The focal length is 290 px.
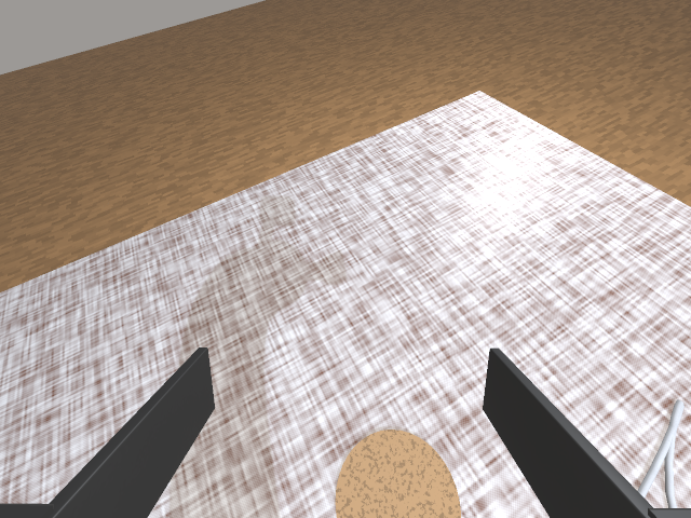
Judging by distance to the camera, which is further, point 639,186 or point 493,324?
point 639,186

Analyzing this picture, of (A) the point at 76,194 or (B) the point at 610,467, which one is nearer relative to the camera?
(B) the point at 610,467

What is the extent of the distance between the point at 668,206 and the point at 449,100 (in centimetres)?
186.1

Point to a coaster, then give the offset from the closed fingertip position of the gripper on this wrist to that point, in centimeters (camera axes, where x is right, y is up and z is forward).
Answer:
(395, 479), offset (4.2, -15.0, 15.2)

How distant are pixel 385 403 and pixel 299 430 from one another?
0.09 meters

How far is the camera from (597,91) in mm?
1857

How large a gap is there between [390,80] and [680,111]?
5.724ft

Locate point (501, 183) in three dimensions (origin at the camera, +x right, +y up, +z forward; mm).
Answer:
(236, 113, 437)

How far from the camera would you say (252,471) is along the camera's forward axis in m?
0.27

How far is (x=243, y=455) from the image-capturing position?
0.893 ft

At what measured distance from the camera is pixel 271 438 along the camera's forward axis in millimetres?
278

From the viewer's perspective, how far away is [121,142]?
6.562 ft

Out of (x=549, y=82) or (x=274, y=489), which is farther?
(x=549, y=82)

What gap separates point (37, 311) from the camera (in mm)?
382

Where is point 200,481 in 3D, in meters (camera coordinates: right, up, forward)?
(-0.132, -0.203, 0.264)

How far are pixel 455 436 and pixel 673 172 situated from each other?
1.99 m

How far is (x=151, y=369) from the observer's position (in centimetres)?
32.6

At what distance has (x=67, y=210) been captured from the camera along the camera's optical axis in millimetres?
1652
